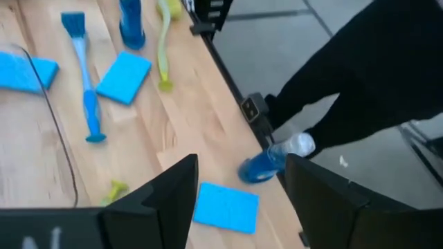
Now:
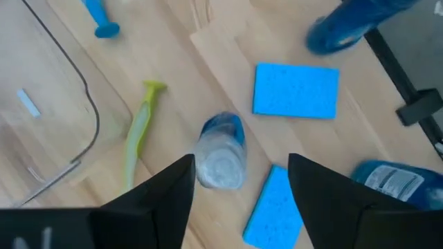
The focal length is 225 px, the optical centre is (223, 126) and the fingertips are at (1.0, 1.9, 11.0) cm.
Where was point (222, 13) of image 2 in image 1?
[183, 143]
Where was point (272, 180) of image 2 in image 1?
out of view
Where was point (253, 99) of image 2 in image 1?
[196, 209]
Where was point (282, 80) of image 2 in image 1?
[218, 198]
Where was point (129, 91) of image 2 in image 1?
[96, 186]
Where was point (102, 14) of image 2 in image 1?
[96, 127]
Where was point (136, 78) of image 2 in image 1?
[105, 176]
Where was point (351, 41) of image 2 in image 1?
[266, 177]
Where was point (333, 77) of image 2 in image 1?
[254, 201]
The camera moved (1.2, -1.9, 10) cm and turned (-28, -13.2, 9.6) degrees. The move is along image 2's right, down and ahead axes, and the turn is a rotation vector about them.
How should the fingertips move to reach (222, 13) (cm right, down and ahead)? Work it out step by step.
Match in image 1: (183, 143)
Lens distortion: small, but there's too little parallax to triangulate reliably
Depth ≈ 28.7 cm
Right of the camera ≈ -0.1 cm
Down from the camera ≈ -14.6 cm
Offset = (right, down, depth) - fingertips = (-0.1, -14.6, 28.7) - (1.0, 1.9, 11.0) = (-1.1, -16.5, 17.7) cm
Would closing now pinch that exact spot? no
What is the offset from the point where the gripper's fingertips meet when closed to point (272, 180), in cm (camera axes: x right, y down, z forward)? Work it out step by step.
Match in image 1: out of view, so can't triangulate
Depth ≈ 28.1 cm
Right of the camera = (x - centre x) * depth / focal length = (272 - 223) * 28.1 / 225 = 6.1 cm
Down from the camera = (y - centre y) * depth / focal length = (180 - 126) * 28.1 / 225 = 6.7 cm
Offset = (right, down, depth) - fingertips = (6.1, 6.7, 28.1) - (1.0, 1.9, 11.0) = (5.1, 4.8, 17.1) cm
Would closing now pinch that exact spot? no
